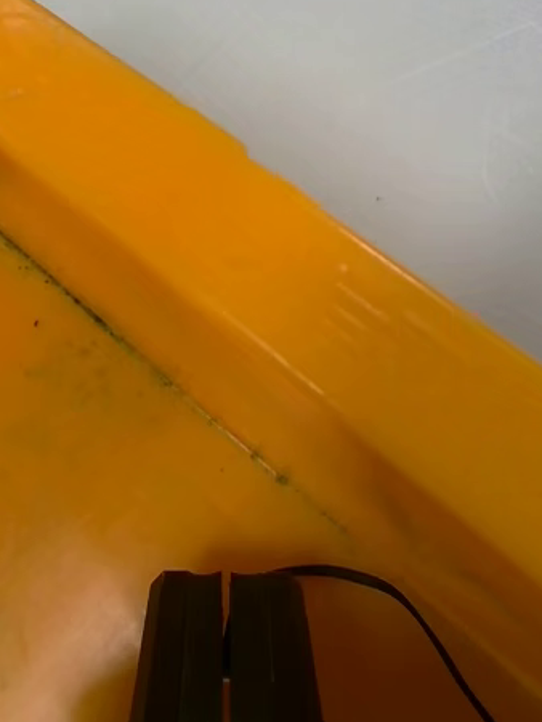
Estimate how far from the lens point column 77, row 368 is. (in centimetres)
12.7
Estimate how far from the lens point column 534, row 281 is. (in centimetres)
13.1
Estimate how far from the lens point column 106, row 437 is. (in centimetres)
12.4
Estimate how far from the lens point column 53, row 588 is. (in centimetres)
11.8
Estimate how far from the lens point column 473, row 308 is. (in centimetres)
13.0
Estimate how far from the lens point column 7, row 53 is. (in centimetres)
6.7
